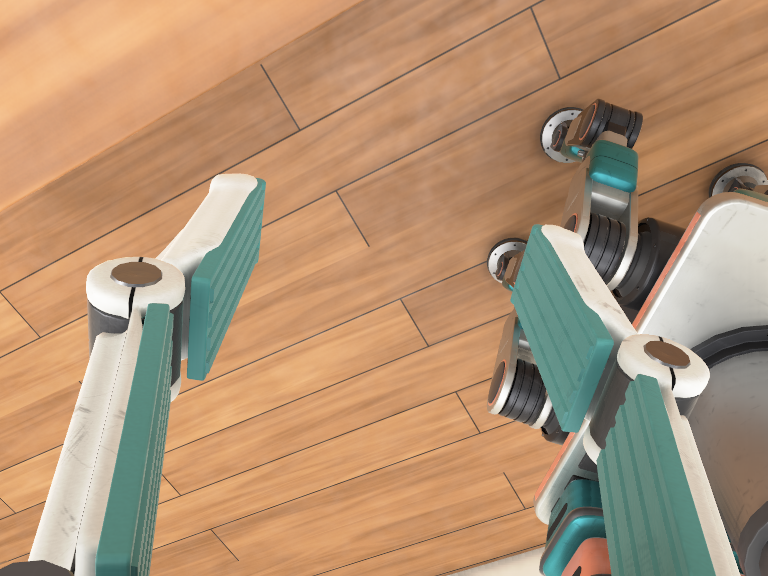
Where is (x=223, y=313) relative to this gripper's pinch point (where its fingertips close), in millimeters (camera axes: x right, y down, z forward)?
(-37, 10, -28)

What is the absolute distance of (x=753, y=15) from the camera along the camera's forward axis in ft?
3.579

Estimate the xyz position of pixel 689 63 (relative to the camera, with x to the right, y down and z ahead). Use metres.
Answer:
(0.507, -0.373, 1.132)

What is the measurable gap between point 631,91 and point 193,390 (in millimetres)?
1090

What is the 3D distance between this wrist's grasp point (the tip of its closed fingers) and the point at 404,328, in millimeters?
1252

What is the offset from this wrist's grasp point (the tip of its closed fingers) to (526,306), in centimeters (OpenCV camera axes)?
(3.5, 1.0, 0.9)

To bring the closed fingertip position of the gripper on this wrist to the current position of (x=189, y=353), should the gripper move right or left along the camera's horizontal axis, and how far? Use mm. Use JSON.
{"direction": "left", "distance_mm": 41}

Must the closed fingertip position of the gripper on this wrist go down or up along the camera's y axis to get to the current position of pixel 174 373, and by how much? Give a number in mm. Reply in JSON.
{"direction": "down", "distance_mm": 21}

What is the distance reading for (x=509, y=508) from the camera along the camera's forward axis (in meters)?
1.647

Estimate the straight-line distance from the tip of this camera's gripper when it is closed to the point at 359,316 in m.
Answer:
1.245

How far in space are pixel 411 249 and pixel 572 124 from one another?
1.372 feet

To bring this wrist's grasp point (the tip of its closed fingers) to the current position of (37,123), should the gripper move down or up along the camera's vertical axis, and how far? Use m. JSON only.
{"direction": "up", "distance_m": 0.113}

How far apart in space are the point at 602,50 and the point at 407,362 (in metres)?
0.716

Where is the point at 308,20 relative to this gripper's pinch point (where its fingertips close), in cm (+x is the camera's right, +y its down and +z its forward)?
(-5.1, -16.8, 26.7)

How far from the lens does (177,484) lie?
1686 millimetres

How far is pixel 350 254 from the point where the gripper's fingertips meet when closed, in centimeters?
117.8

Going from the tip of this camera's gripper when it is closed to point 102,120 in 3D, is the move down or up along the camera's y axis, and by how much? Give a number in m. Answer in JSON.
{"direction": "up", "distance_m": 0.114}

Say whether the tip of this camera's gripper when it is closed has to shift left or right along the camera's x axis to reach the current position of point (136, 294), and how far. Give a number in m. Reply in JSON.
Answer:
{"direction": "left", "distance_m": 0.045}

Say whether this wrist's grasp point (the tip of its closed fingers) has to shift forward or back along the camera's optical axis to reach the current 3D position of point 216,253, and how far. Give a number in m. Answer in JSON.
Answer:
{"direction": "back", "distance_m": 0.035}

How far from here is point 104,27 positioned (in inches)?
17.74
